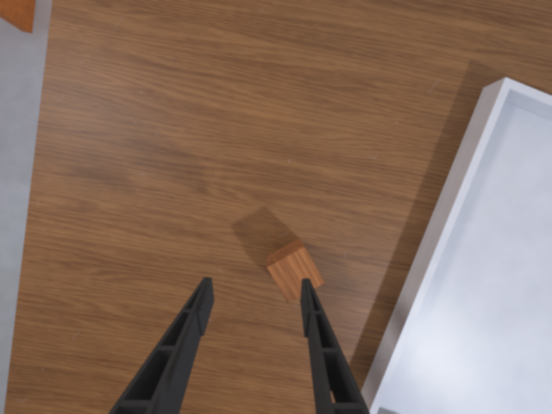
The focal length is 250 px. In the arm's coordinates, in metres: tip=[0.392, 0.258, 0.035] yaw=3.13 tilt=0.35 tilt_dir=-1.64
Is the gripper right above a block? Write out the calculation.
Block: pixel (292, 269)
Where the gripper would land: (261, 256)
Gap right in the image ≈ 0.024 m
Gap up in the image ≈ -0.001 m
Image right, in the arm's axes = (cos(yaw), sin(yaw)) = (cos(3.13), sin(3.13)) = (-1.000, 0.012)
Image up, in the arm's axes = (-sin(yaw), cos(yaw)) = (-0.012, -1.000)
Move = gap right * image right + gap up * image up = 0.024 * (-1.000, 0.012) + (-0.001) * (-0.012, -1.000) = (-0.024, 0.001) m
Target = tip + move = (0.392, 0.258) + (-0.024, 0.001) = (0.368, 0.259) m
Length of the move = sqrt((-0.024)^2 + 0.001^2) = 0.024 m
Lined up (within 0.02 m)? 0.024 >= 0.02, so no
